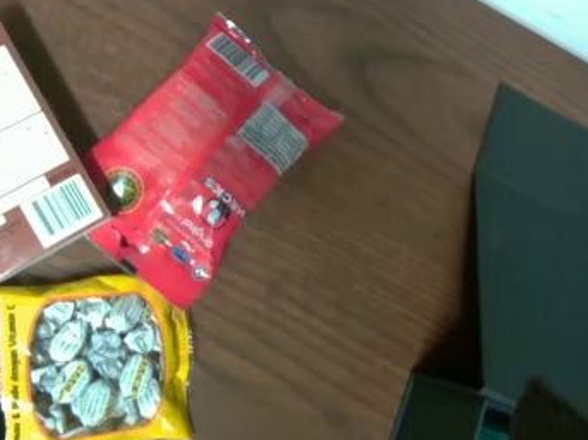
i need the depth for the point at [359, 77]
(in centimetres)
roughly 42.1 cm
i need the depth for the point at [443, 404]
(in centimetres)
roughly 36.2 cm
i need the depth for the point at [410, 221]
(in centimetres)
roughly 42.1 cm
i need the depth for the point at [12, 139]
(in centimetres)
roughly 30.9 cm
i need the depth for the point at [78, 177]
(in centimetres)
roughly 31.7 cm
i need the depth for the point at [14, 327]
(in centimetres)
roughly 30.6 cm
